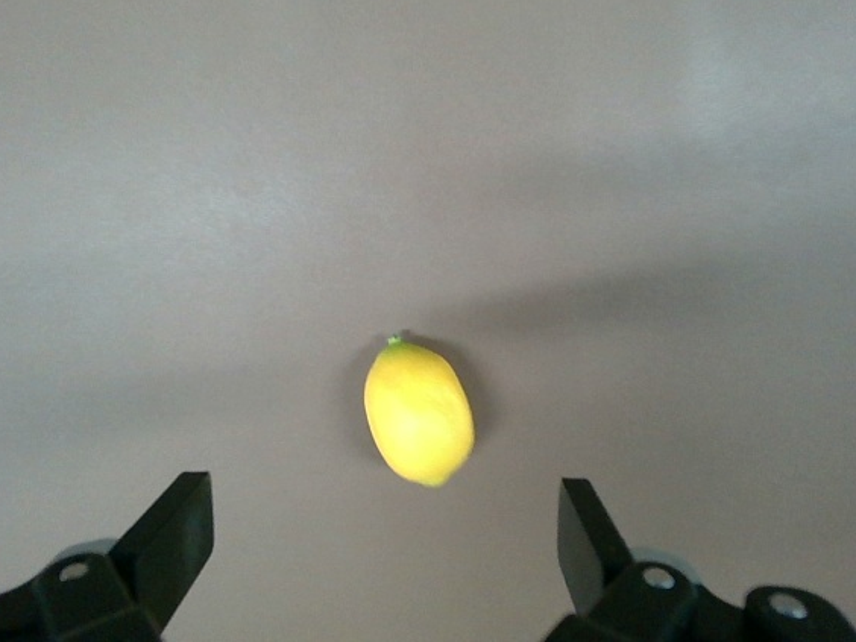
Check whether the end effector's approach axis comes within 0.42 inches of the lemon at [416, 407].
No.
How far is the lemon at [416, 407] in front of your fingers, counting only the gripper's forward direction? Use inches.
Something like 7.0 inches.
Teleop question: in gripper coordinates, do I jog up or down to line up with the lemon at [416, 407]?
Shift down.
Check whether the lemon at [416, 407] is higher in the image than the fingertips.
Yes.
